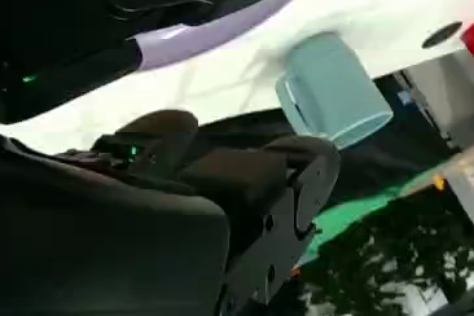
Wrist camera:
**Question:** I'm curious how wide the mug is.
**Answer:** Looks like 8.8 cm.

